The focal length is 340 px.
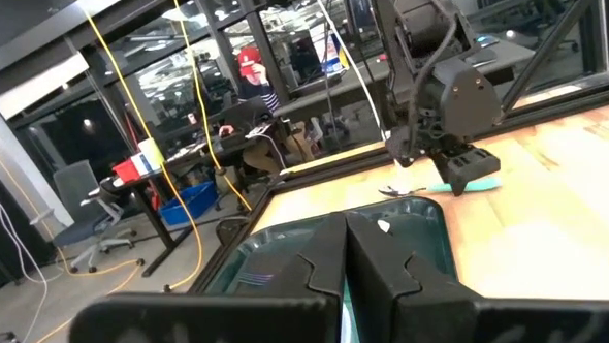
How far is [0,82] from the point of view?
369.7 cm

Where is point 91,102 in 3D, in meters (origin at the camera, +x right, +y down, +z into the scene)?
(-2.422, -0.780, 3.769)

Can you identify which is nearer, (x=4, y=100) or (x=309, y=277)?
(x=309, y=277)

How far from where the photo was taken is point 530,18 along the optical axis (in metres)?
3.226

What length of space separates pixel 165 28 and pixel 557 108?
12.305ft

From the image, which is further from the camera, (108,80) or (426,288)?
(108,80)

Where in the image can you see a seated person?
(248, 72)

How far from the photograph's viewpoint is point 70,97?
375.8 cm

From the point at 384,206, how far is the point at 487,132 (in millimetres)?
301

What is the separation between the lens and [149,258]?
123.77 inches

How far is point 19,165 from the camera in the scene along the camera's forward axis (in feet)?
12.562

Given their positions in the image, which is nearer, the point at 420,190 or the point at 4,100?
the point at 420,190

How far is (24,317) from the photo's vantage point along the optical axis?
3.030m

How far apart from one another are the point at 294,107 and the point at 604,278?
0.944m

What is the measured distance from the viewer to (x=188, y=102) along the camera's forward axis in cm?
373.1

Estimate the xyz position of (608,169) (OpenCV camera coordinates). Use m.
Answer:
(0.410, -0.002, 0.444)

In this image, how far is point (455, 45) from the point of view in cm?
40.8

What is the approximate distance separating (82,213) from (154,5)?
7.677 feet
